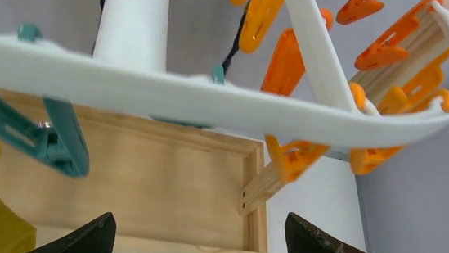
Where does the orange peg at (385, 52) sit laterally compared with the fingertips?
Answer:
Approximately 15.0 centimeters to the right.
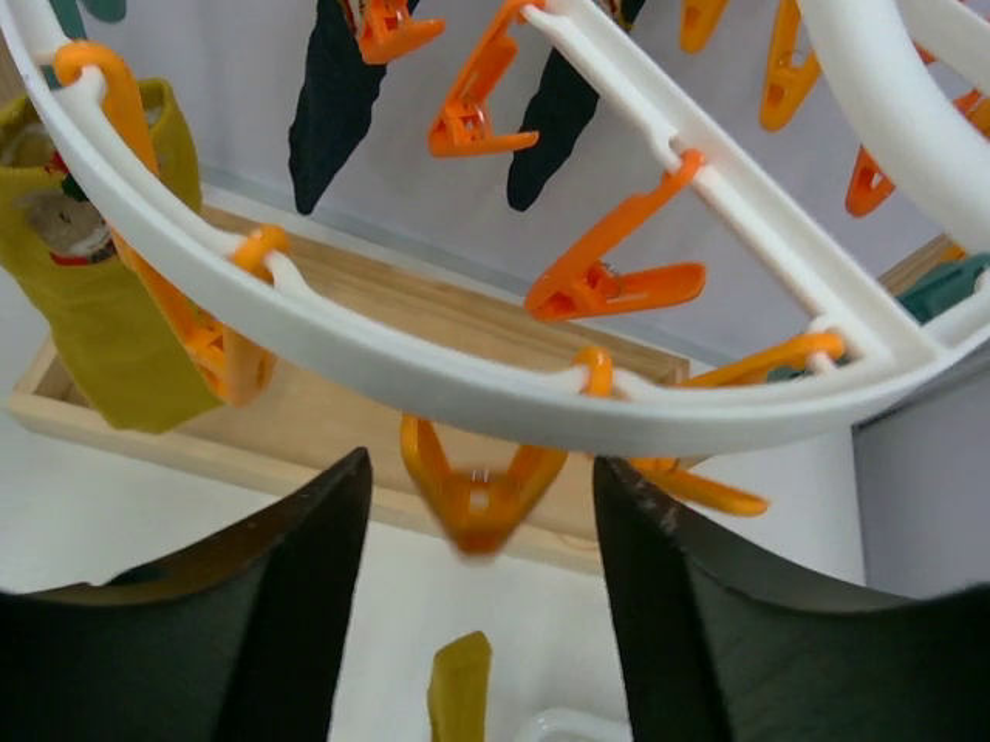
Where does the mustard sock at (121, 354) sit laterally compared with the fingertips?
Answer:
Approximately 17.9 centimeters to the left.
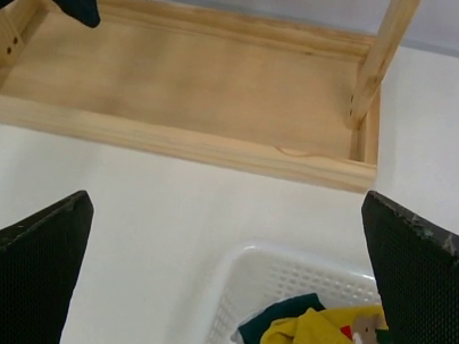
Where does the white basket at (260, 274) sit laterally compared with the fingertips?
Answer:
Approximately 2.9 centimeters to the right.
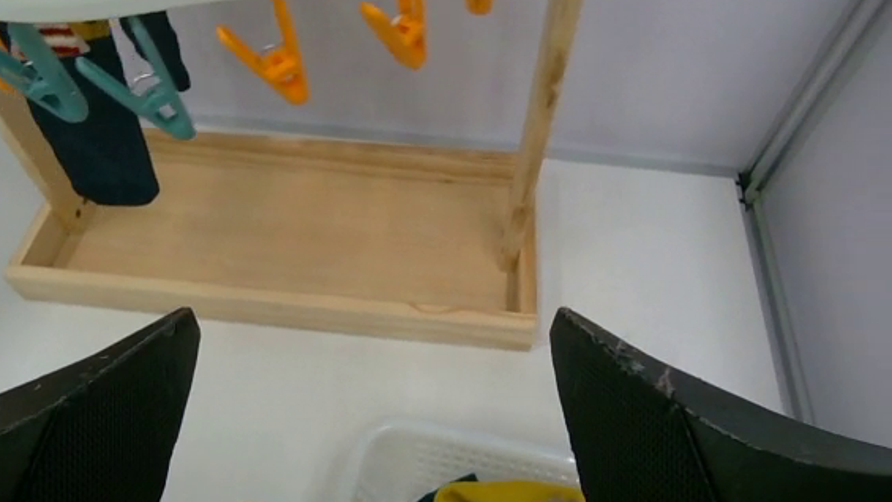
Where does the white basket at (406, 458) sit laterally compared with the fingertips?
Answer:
Approximately 2.0 centimeters to the right.
